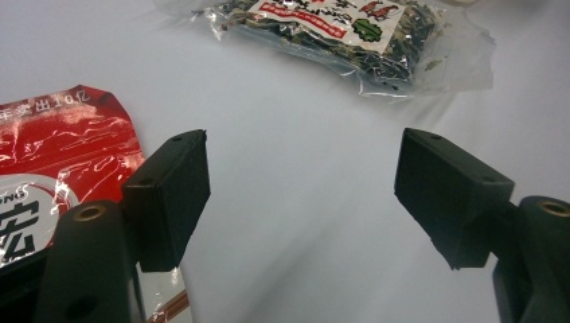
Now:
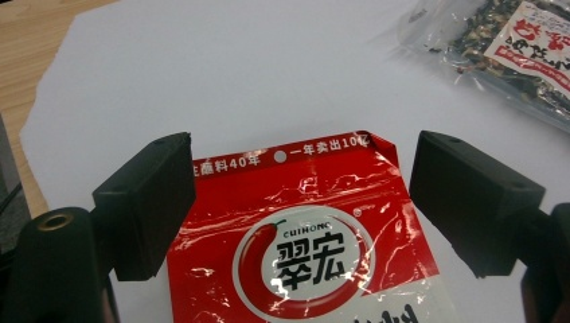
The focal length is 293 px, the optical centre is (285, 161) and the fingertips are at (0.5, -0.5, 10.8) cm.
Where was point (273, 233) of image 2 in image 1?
out of view
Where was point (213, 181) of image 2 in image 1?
out of view
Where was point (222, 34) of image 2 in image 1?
out of view
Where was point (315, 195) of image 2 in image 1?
[8, 163]
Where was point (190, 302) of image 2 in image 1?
out of view
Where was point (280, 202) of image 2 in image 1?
out of view
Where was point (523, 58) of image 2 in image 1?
[285, 10]
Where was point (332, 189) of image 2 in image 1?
[34, 152]
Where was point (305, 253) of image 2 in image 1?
out of view
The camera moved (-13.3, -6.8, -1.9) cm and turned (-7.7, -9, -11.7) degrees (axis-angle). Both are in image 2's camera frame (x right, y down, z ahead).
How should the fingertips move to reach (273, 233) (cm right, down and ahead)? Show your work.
In image 1: out of view, so can't triangulate
Depth by eye ≈ 17.6 cm
Right of the camera = (x - centre x) · depth / focal length = (273 - 285) · 17.6 / 293 = -0.7 cm
Down from the camera = (y - centre y) · depth / focal length = (233 - 161) · 17.6 / 293 = 4.3 cm
Offset = (right, down, depth) - fingertips = (-0.7, 4.3, 17.6) - (0.5, -0.5, 10.8) = (-1.2, 4.8, 6.8) cm
Between the fingers? no
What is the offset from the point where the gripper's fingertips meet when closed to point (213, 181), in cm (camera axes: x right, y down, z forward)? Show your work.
In image 1: out of view, so can't triangulate
Depth by eye ≈ 17.7 cm
Right of the camera = (x - centre x) · depth / focal length = (213 - 285) · 17.7 / 293 = -4.3 cm
Down from the camera = (y - centre y) · depth / focal length = (181 - 161) · 17.7 / 293 = 1.2 cm
Offset = (right, down, depth) - fingertips = (-4.3, 1.2, 17.7) - (0.5, -0.5, 10.8) = (-4.8, 1.7, 6.9) cm
Between the fingers? no
